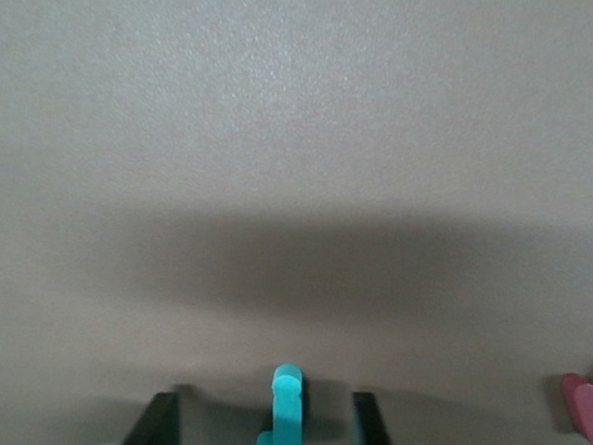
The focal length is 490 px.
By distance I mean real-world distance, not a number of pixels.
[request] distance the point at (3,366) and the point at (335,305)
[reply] 0.114 m.
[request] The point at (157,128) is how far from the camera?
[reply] 0.149 m.
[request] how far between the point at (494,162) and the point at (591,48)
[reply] 0.043 m.
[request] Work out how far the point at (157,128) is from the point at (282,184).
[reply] 0.042 m.
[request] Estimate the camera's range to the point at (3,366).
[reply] 0.161 m.
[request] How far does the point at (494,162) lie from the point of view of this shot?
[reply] 0.149 m.
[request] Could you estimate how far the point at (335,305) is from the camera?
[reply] 0.156 m.
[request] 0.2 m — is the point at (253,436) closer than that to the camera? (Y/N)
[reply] Y.
